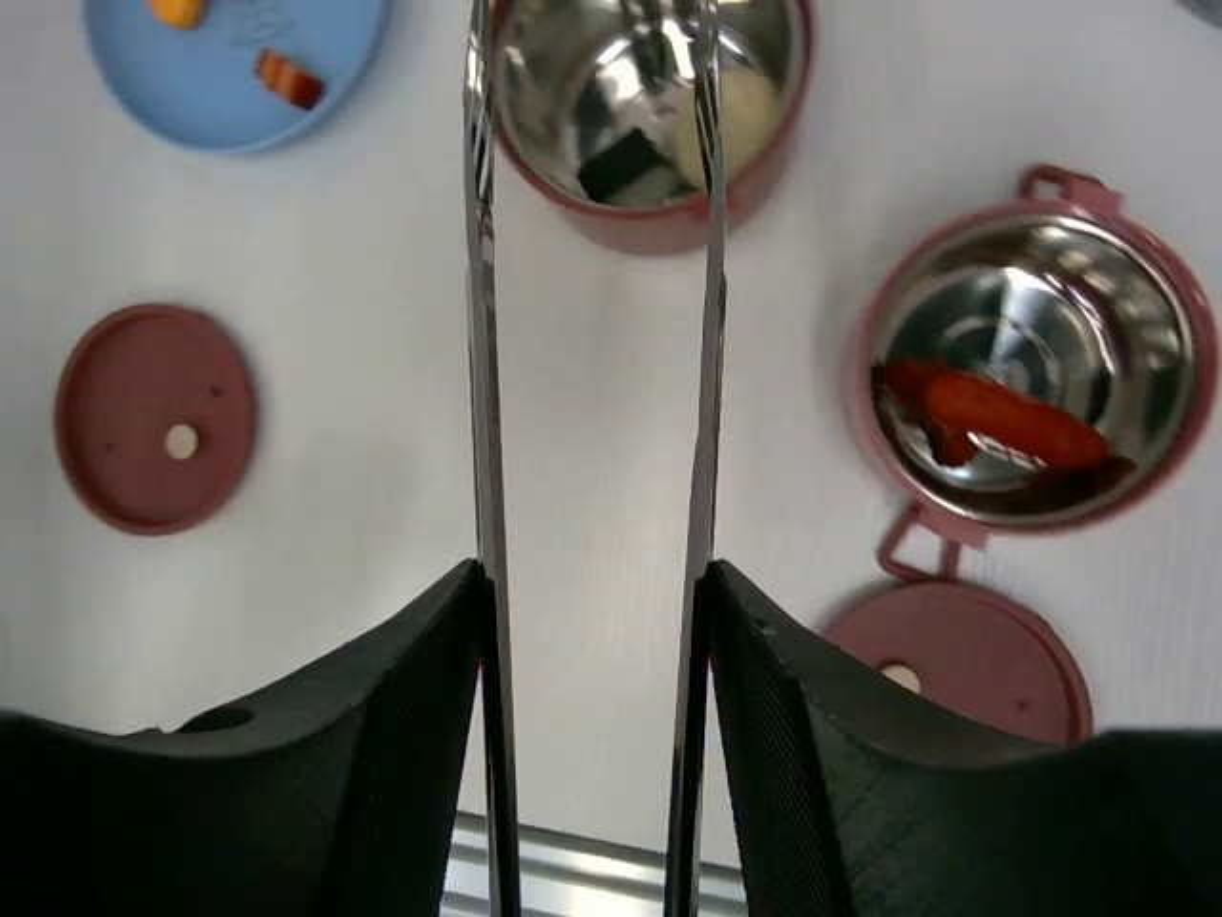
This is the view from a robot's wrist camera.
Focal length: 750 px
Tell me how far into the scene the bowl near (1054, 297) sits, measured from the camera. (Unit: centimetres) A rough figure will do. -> ~36 cm
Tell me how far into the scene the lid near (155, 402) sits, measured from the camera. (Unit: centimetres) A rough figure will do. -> ~47 cm
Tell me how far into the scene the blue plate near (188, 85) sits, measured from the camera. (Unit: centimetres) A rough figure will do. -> ~46 cm
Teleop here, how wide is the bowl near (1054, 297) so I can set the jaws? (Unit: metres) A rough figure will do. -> ~0.14 m
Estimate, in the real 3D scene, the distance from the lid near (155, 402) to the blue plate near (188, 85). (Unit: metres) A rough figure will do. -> ~0.20 m
